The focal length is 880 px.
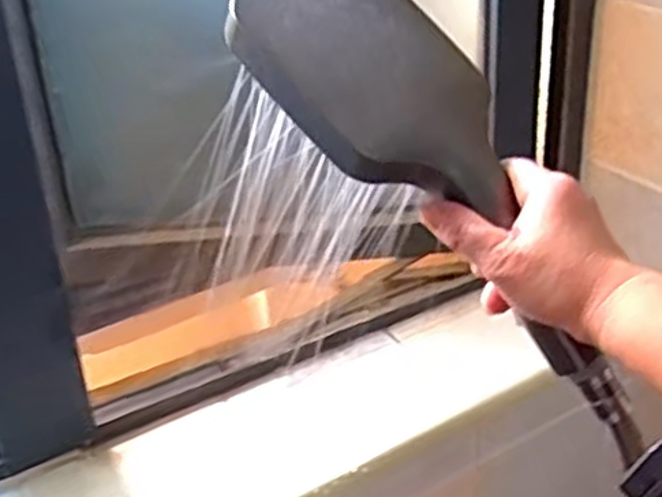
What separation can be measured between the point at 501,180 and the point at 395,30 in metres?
0.100

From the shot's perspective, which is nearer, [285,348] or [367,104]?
[367,104]

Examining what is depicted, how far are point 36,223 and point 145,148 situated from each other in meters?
0.232

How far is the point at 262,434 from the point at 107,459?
0.107 m

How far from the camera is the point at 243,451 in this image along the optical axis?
628 millimetres

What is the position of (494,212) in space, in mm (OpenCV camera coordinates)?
(84, -19, 447)

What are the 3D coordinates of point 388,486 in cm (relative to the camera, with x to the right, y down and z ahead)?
(4.1, 16.8, 62.2)

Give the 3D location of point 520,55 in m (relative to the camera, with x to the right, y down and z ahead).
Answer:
(0.167, -0.170, 0.758)

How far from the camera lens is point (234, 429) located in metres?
0.646

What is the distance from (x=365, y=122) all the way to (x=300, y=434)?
284 millimetres

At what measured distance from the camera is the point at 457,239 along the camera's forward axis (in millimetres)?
434

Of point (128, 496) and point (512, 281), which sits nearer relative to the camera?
point (512, 281)

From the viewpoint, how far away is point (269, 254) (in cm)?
73.7

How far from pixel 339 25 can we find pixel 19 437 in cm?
35.6

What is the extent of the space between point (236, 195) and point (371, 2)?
0.276 m

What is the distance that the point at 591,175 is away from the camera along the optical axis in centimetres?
80.0

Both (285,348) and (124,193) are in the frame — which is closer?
(285,348)

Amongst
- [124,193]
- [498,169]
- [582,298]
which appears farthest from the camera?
[124,193]

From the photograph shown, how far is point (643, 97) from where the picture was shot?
0.719 meters

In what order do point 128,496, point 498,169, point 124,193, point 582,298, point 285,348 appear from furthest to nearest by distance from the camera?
point 124,193 → point 285,348 → point 128,496 → point 498,169 → point 582,298

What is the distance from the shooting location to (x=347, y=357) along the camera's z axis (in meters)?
0.716

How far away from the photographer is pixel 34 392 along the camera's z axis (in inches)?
23.63

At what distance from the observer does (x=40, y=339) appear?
0.583 m
